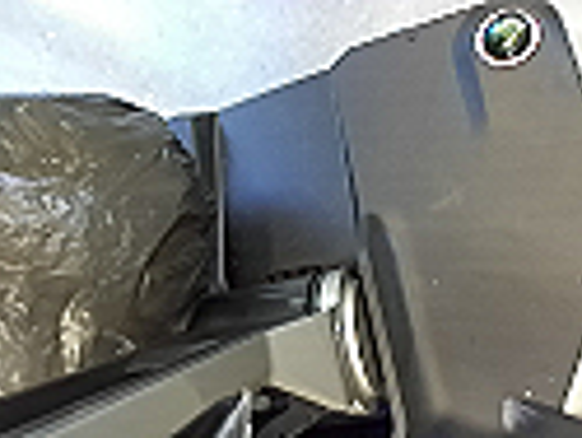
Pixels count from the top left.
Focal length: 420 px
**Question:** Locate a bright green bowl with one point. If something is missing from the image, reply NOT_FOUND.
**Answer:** NOT_FOUND

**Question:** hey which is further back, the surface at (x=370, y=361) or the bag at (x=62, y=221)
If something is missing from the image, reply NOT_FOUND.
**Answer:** surface at (x=370, y=361)

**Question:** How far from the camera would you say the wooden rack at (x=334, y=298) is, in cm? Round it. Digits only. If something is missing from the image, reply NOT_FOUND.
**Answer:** NOT_FOUND

